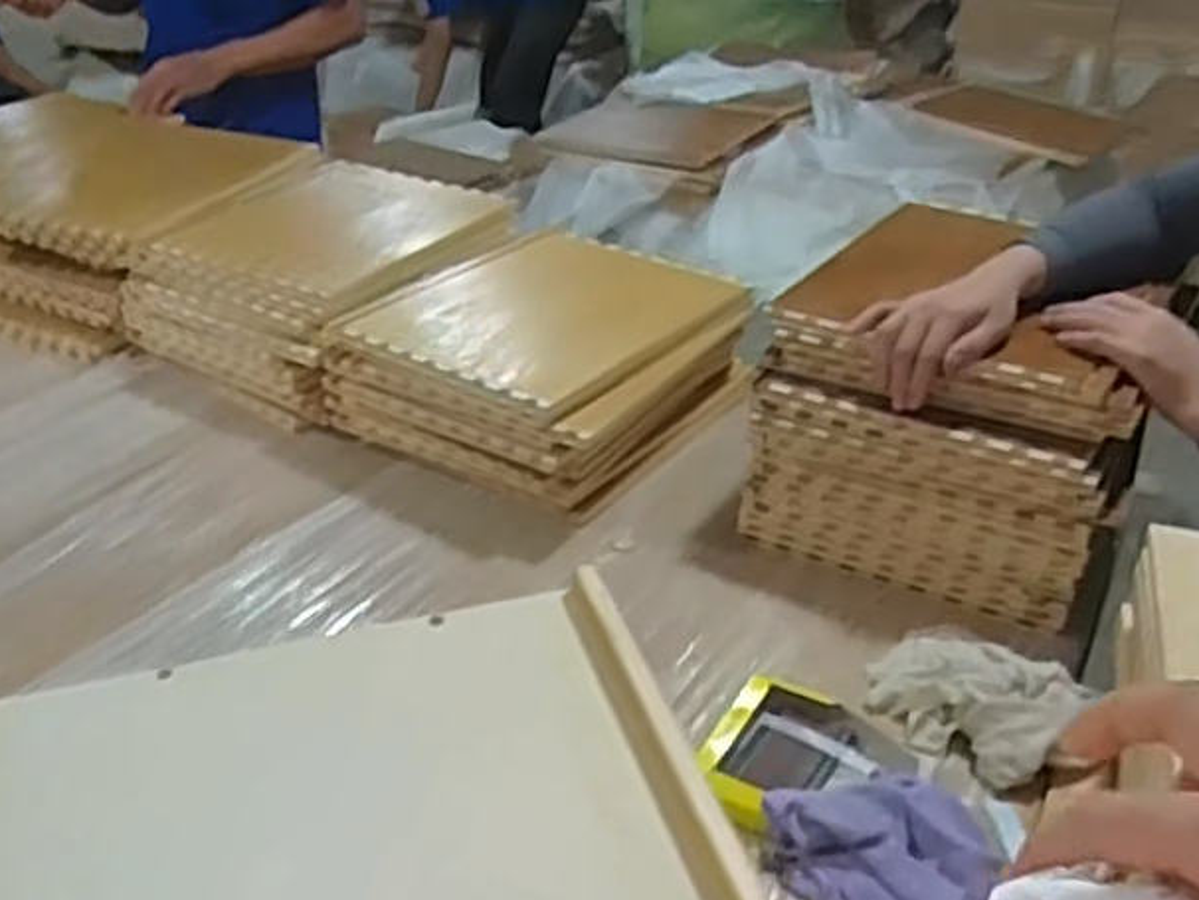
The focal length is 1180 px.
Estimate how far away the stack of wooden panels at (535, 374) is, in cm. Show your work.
Edge pixels: (359, 310), (701, 423)
Real size ≈ 36.4 cm
Apparent size = sqrt((701 - 359)^2 + (423 - 310)^2) = 360 px
Distance = focal length * real size / apparent size = 1180 * 36.4 / 360 = 119.3 cm
